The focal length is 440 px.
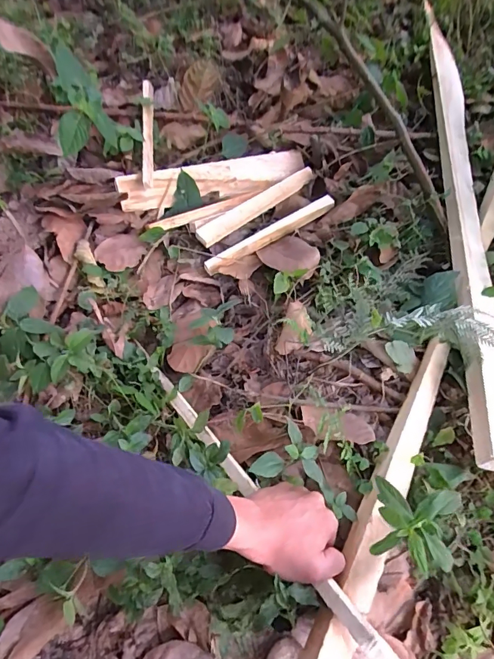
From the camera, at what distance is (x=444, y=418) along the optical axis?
0.537 meters

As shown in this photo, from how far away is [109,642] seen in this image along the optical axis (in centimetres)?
47.0

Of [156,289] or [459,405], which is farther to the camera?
[156,289]

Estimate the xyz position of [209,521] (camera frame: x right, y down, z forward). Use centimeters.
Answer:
(-3.1, 15.9, 36.1)

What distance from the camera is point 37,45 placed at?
0.728 meters

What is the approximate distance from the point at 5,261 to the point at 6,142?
23.0cm

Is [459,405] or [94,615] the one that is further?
[459,405]

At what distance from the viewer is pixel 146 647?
46.7 cm

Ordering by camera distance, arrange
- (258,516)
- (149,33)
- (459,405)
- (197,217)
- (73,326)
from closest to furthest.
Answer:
(258,516) → (459,405) → (73,326) → (197,217) → (149,33)

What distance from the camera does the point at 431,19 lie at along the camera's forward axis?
101.8 cm

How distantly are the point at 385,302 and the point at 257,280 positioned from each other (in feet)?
0.633

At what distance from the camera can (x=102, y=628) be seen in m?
0.467

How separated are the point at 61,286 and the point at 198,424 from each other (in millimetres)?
306

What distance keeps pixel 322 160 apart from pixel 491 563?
0.629 metres

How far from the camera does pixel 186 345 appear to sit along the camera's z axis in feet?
1.984

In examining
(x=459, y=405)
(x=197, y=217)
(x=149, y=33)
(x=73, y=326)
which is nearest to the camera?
(x=459, y=405)

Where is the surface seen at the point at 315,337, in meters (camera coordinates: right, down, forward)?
(0.094, 0.011, 0.595)

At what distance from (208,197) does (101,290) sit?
24.6cm

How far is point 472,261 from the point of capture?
0.630 m

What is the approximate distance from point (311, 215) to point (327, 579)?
21.08 inches

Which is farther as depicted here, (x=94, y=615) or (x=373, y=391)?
(x=373, y=391)

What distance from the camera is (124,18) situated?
2.656 ft

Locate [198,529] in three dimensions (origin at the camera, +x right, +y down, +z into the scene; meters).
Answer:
(-0.039, 0.161, 0.352)
